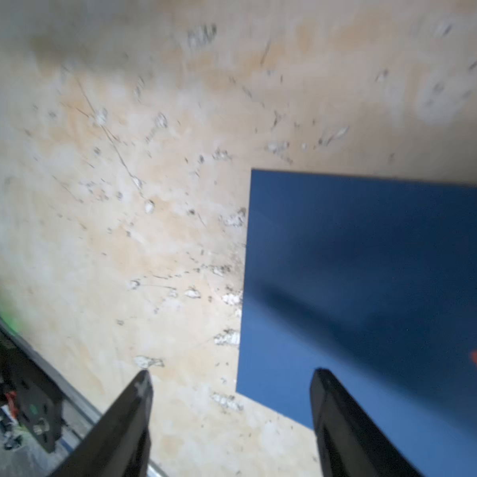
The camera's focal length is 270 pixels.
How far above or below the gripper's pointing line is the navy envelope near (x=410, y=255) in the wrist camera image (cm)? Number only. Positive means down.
-3.9

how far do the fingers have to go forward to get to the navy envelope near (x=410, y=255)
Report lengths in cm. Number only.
1.9

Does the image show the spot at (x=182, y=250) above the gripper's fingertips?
yes

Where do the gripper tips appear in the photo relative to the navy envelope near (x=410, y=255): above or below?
below

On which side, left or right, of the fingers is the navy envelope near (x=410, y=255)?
right

